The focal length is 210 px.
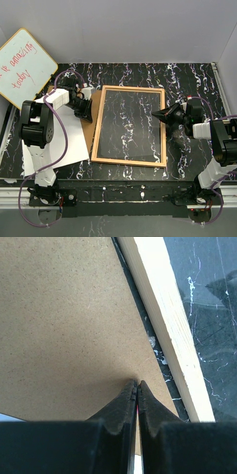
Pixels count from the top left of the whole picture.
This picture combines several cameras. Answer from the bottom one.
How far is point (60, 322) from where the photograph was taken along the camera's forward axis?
0.373 feet

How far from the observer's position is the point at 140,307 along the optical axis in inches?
5.10

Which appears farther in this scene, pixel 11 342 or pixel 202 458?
pixel 11 342

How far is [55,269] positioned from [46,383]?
2.44 inches

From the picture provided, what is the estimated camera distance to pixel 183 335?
13.8 centimetres

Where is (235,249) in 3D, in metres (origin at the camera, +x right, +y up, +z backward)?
(0.081, 0.073, -0.139)

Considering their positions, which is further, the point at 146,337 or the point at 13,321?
the point at 146,337

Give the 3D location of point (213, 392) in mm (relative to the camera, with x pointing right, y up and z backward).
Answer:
(92, -36, -199)

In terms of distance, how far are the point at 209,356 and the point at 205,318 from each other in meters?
0.04

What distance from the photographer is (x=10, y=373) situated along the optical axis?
116 mm

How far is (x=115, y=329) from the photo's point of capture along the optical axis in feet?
0.42

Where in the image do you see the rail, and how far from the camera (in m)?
(171, 326), 0.131 m

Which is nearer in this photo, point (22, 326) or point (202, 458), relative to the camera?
point (202, 458)

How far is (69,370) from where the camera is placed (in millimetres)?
128

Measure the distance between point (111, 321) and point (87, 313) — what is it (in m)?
0.01

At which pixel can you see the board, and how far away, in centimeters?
(33, 311), 10.7 centimeters

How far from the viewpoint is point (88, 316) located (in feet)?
0.39

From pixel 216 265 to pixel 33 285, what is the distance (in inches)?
4.53

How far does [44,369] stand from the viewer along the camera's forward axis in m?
0.12
